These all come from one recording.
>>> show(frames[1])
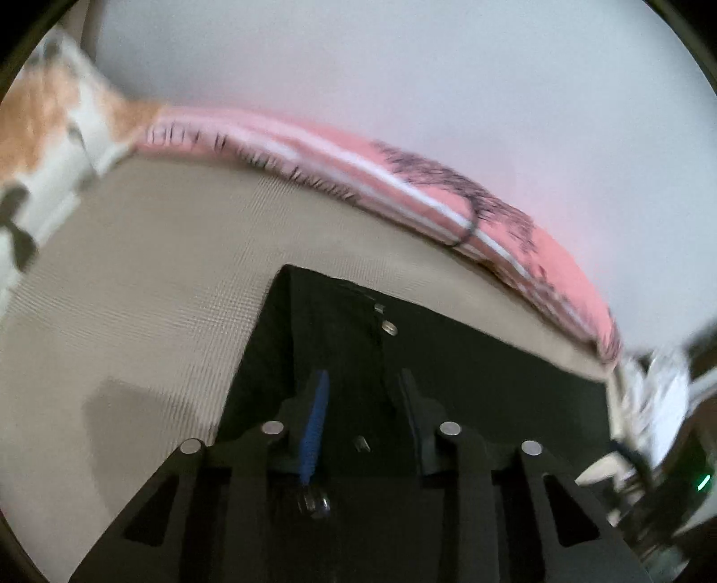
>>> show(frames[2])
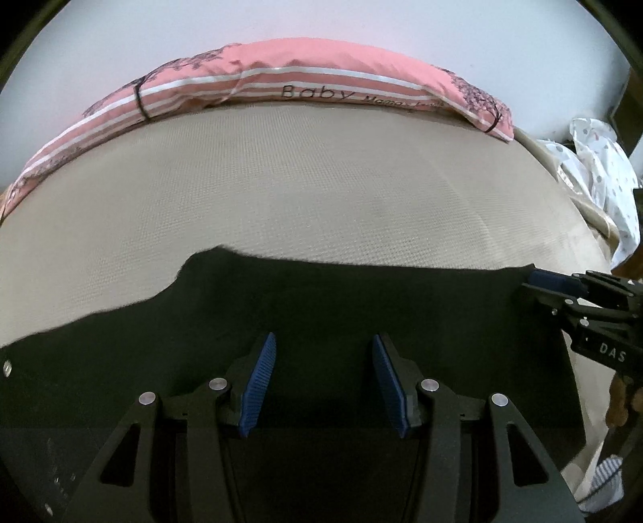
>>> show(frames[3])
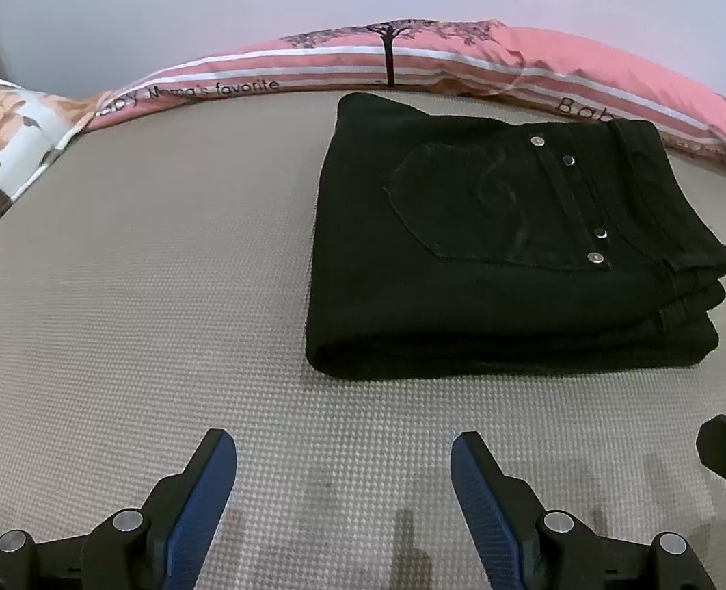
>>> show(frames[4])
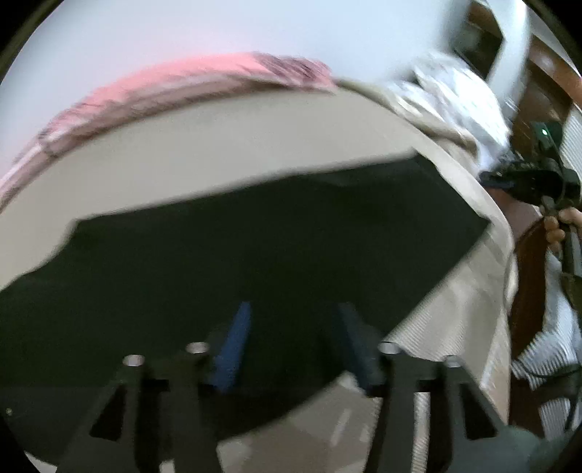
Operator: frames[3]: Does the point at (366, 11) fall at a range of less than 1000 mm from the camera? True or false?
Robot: True
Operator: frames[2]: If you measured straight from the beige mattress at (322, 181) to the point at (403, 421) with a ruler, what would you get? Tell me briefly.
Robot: Straight line: 187 mm.
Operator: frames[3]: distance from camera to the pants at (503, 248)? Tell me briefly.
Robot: Approximately 235 mm.
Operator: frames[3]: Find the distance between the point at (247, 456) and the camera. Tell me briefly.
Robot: Its depth is about 196 mm.
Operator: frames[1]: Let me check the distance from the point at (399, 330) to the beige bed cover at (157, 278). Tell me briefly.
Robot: Straight line: 190 mm.
